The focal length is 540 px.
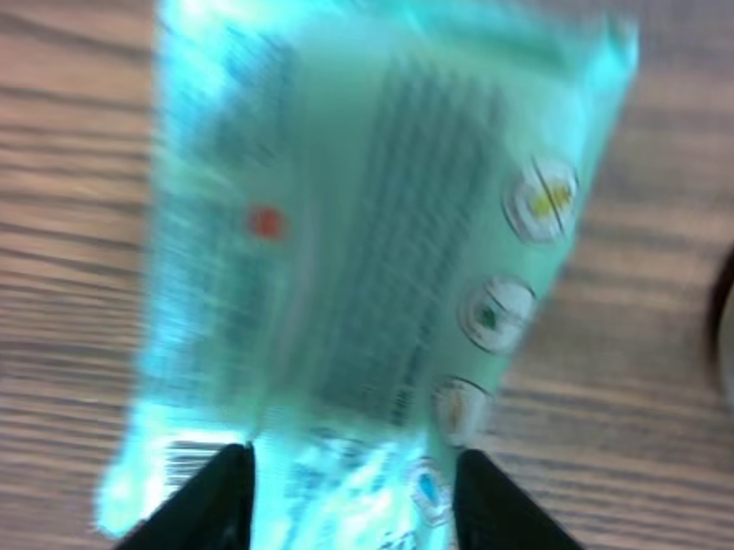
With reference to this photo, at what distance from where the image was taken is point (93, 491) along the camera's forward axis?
0.441 ft

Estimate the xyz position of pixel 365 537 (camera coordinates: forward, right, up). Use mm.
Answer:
(118, 0, -58)

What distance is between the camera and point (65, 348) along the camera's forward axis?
12.5cm

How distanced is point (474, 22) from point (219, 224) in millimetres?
64

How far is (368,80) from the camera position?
0.338 feet

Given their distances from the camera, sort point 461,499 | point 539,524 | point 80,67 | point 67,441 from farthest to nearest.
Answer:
point 67,441
point 80,67
point 461,499
point 539,524

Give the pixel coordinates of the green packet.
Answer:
(363, 231)

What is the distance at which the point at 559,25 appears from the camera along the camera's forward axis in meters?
0.101

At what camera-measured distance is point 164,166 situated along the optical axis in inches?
4.41

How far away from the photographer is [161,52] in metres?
0.107

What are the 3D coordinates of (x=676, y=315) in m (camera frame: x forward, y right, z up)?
(0.114, 0.066, -0.009)

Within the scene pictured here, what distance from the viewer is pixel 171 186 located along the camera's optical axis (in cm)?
11.2

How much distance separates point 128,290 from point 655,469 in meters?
0.127

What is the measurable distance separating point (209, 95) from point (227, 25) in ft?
0.045

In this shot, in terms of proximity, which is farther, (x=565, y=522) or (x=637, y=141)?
(x=565, y=522)

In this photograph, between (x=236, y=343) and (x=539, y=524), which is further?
(x=236, y=343)

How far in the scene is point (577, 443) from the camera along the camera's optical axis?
0.402ft

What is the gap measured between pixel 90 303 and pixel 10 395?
34mm
